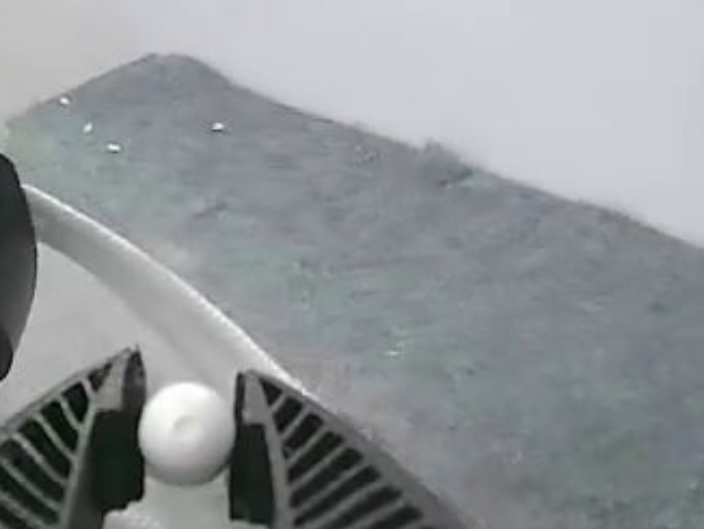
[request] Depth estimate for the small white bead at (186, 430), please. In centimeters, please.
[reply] It's about 11.9 centimeters away.
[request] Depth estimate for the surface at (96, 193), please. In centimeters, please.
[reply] It's about 53.3 centimeters away.
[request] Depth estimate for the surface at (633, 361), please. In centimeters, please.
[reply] It's about 40.8 centimeters away.
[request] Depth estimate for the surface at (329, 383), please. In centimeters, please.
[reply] It's about 40.3 centimeters away.
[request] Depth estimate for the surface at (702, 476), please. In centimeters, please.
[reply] It's about 36.1 centimeters away.
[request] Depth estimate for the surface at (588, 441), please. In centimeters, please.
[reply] It's about 37.5 centimeters away.
